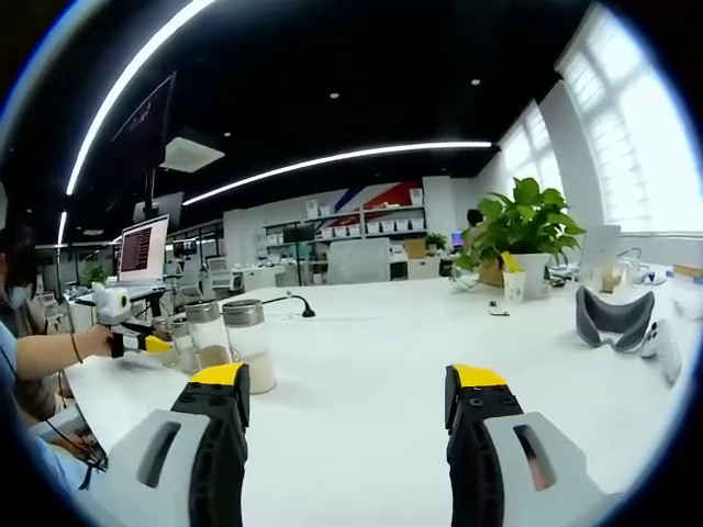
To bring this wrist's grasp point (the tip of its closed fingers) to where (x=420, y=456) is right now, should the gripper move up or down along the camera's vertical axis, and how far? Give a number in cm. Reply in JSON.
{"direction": "down", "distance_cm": 10.9}

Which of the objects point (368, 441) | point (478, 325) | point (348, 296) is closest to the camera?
point (368, 441)

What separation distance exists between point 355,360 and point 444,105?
3.196m

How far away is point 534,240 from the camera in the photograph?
52.1 centimetres

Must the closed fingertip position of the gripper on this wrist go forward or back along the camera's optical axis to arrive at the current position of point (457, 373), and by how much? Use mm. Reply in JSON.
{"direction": "back", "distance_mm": 35}

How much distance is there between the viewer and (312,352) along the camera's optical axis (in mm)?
396

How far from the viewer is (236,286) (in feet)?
11.516

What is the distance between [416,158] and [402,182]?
31.71 inches

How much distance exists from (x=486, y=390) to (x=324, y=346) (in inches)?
14.90

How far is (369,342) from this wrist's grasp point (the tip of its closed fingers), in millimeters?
315

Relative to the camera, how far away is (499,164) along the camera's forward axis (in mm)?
3372

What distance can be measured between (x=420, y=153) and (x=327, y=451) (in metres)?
4.829

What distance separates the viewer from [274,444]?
164 millimetres

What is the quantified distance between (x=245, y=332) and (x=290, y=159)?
4030mm

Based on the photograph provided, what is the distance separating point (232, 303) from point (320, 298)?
661 millimetres

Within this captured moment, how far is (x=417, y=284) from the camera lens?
1027mm

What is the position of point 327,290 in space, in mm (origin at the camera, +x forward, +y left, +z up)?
(1113, 105, -131)

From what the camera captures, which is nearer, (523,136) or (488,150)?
(523,136)

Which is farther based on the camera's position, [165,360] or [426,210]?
[426,210]

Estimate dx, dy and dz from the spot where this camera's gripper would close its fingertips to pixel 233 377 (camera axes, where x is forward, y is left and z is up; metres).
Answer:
(-0.044, 0.062, 0.005)

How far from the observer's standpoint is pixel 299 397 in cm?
25.3

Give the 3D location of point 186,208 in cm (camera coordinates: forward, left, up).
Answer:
(476.0, 418.6, 141.7)

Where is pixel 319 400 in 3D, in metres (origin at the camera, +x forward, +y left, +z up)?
(0.247, 0.037, -0.167)

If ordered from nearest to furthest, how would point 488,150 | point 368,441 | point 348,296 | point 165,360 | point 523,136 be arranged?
point 368,441 < point 165,360 < point 348,296 < point 523,136 < point 488,150

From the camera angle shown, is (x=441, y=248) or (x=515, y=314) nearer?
(x=515, y=314)

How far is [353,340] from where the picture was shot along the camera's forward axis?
1.453 feet

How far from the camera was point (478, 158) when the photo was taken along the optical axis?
4070 millimetres
